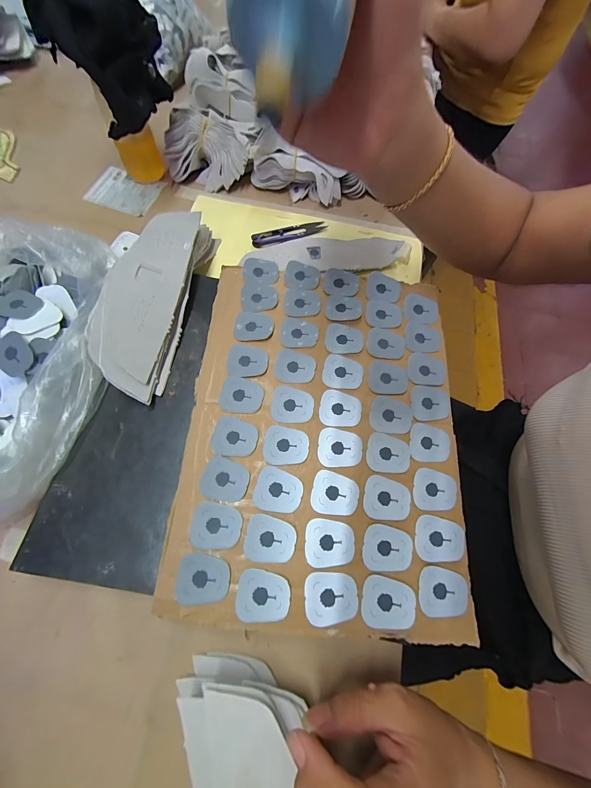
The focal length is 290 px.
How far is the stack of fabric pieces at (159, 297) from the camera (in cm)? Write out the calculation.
Opposite edges: (193, 211), (124, 394)
Actual size ≈ 19.4 cm
Size in pixels = √((193 - 124)² + (394 - 211)²) = 196 px
Distance = focal length · actual size / size in pixels = 290 · 19.4 / 196 = 28.7 cm
